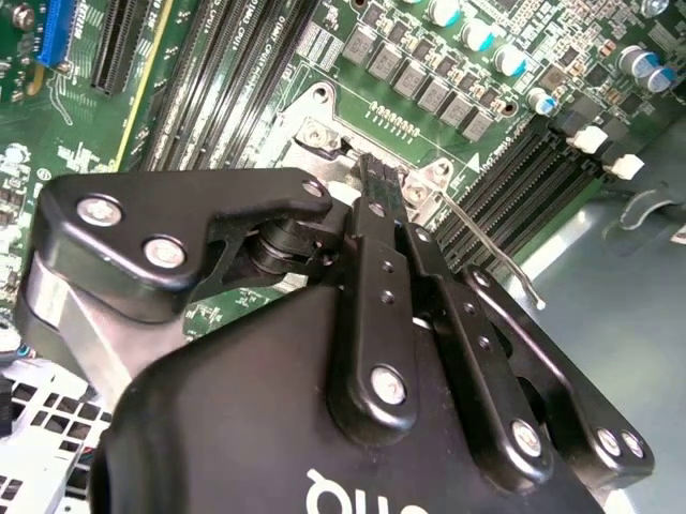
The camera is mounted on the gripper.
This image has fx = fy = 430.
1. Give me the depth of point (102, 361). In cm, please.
6.9
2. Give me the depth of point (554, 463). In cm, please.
8.0
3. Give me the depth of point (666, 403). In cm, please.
12.9
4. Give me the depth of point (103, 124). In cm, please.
16.3
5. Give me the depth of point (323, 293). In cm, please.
9.0
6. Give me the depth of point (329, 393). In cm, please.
6.9
